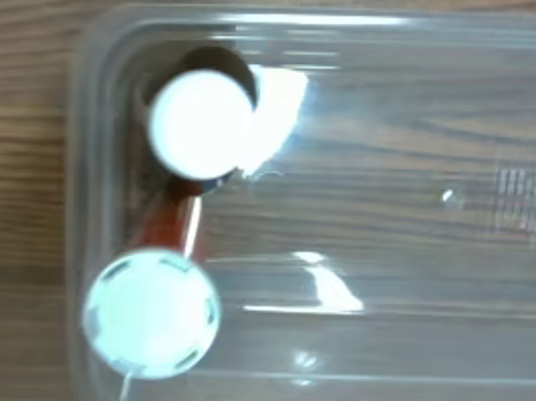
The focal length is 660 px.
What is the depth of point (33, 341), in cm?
31.4
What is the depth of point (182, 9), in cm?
27.7
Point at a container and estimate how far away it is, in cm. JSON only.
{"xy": [508, 196], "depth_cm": 29.8}
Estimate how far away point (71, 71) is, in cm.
28.4
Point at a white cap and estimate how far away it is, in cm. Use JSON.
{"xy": [152, 311], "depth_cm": 16.4}
